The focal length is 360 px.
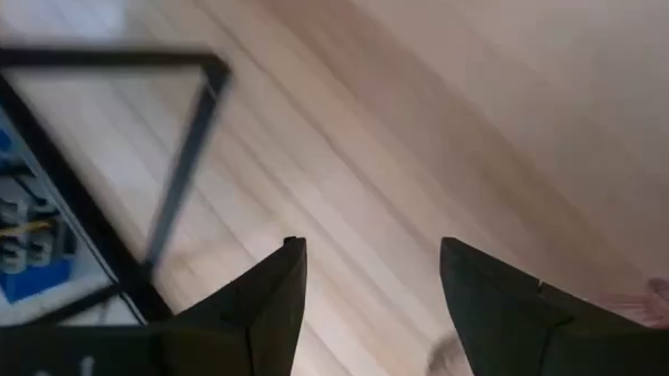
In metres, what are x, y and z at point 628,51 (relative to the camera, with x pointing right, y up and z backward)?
(0.079, 0.036, -0.094)

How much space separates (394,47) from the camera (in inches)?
5.14

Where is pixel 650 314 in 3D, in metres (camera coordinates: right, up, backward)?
(0.097, -0.039, -0.105)

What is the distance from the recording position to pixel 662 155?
9.5 cm

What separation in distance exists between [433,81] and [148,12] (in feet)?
0.581

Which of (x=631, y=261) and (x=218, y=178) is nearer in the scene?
(x=631, y=261)

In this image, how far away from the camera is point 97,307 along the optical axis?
275 mm

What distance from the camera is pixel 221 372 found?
4.8 cm

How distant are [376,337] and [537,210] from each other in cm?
9.9

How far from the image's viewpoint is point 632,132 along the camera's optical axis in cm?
9.7

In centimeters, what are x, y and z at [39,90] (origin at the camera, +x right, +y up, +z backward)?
(-27.0, 8.9, -33.3)

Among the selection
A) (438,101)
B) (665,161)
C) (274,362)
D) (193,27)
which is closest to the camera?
(274,362)

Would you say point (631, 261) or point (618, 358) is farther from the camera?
point (631, 261)

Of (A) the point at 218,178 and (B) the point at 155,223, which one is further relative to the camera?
(B) the point at 155,223

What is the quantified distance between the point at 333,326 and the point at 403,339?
0.041 m

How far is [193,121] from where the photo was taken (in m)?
0.211

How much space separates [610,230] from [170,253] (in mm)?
269

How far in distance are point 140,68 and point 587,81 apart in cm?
16.2

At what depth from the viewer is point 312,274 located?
0.188 metres

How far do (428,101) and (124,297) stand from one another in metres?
0.288

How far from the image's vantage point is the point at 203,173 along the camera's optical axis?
0.720 feet

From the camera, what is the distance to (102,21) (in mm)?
241

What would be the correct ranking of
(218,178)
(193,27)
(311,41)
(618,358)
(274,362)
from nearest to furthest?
1. (618,358)
2. (274,362)
3. (311,41)
4. (193,27)
5. (218,178)
